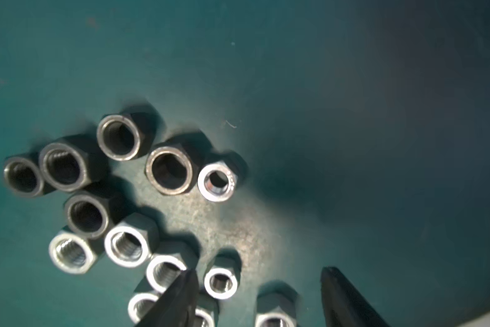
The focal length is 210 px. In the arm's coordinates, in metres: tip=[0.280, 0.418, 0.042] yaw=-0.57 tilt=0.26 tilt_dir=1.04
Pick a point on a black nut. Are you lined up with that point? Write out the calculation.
Black nut: pixel (23, 177)
Spot straight below the gripper: (262, 254)
Error right in the picture ≈ -0.124 m
Error up in the picture ≈ 0.044 m
Picture right, in the arm's axes = (cos(yaw), sin(yaw)) = (cos(-0.57), sin(-0.57)) = (0.842, -0.540)
Picture up, in the arm's axes = (-sin(yaw), cos(yaw)) = (0.540, 0.842)
Move = error right × picture right + error up × picture up = -0.124 × (0.842, -0.540) + 0.044 × (0.540, 0.842) = (-0.081, 0.104) m
Goal = tip + move = (0.280, 0.418) + (-0.081, 0.104) = (0.199, 0.522) m
Length of the move = √((-0.081)² + 0.104²) = 0.132 m
Lined up (within 0.02 m)? 0.132 ≥ 0.02, so no
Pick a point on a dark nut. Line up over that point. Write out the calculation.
Dark nut: pixel (125, 134)
Spot straight below the gripper: (262, 254)
Error right in the picture ≈ -0.071 m
Error up in the picture ≈ 0.064 m
Picture right, in the arm's axes = (cos(yaw), sin(yaw)) = (cos(-0.57), sin(-0.57)) = (0.842, -0.540)
Picture up, in the arm's axes = (-sin(yaw), cos(yaw)) = (0.540, 0.842)
Move = error right × picture right + error up × picture up = -0.071 × (0.842, -0.540) + 0.064 × (0.540, 0.842) = (-0.025, 0.092) m
Goal = tip + move = (0.280, 0.418) + (-0.025, 0.092) = (0.255, 0.510) m
Length of the move = √((-0.025)² + 0.092²) = 0.095 m
Already lined up (within 0.02 m)? 0.095 ≥ 0.02, so no
